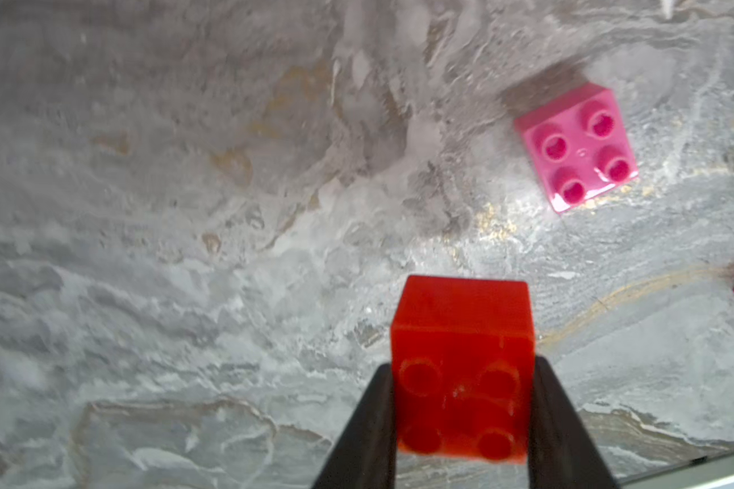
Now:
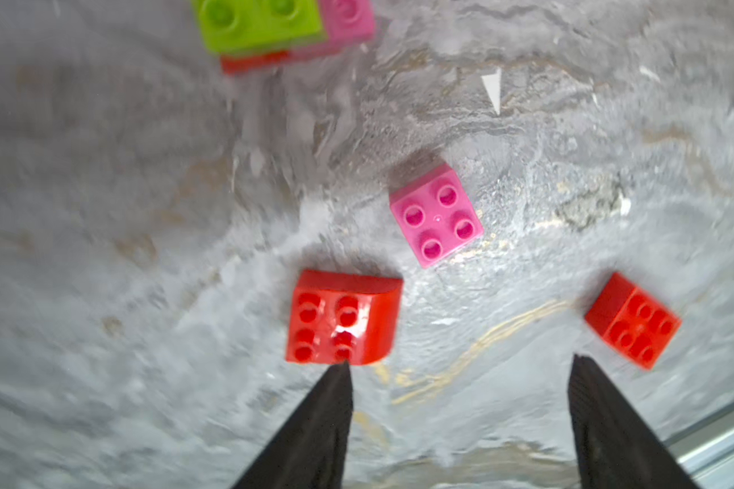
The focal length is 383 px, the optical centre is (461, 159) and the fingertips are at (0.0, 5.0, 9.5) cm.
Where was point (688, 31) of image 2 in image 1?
out of view
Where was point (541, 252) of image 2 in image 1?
[695, 205]
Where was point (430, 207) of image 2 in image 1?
[574, 137]
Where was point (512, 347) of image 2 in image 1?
[639, 311]
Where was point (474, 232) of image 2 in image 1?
[629, 174]
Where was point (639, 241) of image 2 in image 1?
out of view
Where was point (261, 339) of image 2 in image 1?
[360, 272]
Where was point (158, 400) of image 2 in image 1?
[258, 320]
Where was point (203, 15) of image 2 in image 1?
out of view
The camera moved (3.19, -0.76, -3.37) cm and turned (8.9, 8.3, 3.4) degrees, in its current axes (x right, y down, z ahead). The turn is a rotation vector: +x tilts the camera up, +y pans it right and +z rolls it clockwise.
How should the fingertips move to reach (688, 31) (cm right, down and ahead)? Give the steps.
In image 1: out of view, so can't triangulate
Estimated depth ~ 19.5 cm
Right of the camera ~ 11.6 cm
Down from the camera ~ -6.2 cm
Offset = (right, down, depth) - fingertips = (11.6, -6.2, 19.5) - (0.0, 5.0, 9.5) = (11.6, -11.2, 10.0) cm
Between the fingers? no
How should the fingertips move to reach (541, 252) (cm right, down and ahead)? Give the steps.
In image 1: (695, 205)
Lens distortion: small
With the camera's turn undone = (695, 205) rotated by (-8.9, -8.3, -3.4) degrees = (633, 249)
Disparity in x = 633 - 541 = 92 px
Pixels from centre = 633 - 461 = 172 px
Depth = (focal length * move right - pixels from centre * move ahead) / disparity = (383 * 3.19 - 172 * (-3.37)) / 92 = (1221.77 - (-579.64)) / 92 = 1801.41 / 92 = 19.6 cm
Right of the camera ~ 4.1 cm
Down from the camera ~ 4.4 cm
Offset = (right, down, depth) - fingertips = (4.1, 4.4, 19.6) - (0.0, 5.0, 9.5) = (4.1, -0.6, 10.1) cm
Between the fingers? no
